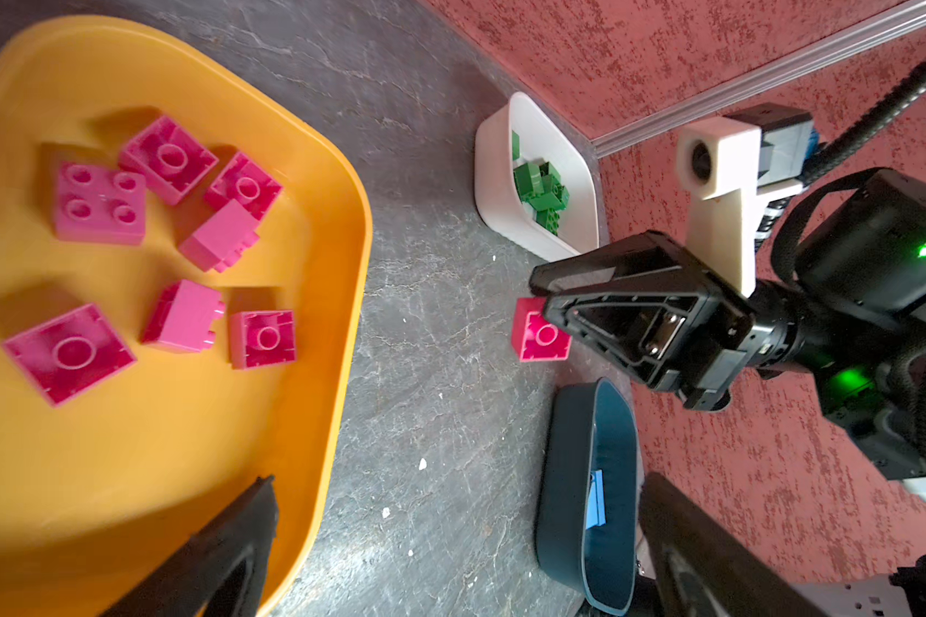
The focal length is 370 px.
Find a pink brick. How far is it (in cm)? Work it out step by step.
Location: (73, 350)
Endpoints: (51, 320), (88, 389)
Span in the image = sqrt((88 - 51)^2 + (389 - 320)^2) = 78 px
Actual span: about 3.3 cm
Distance from the camera = focal length * actual span / span in the image = 370 * 3.3 / 78 = 15.7 cm
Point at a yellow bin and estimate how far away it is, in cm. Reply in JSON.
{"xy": [76, 490], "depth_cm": 17.2}
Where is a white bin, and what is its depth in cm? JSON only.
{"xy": [545, 145], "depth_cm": 53.8}
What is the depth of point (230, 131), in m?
0.222
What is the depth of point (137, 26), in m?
0.165
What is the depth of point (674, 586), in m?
0.082
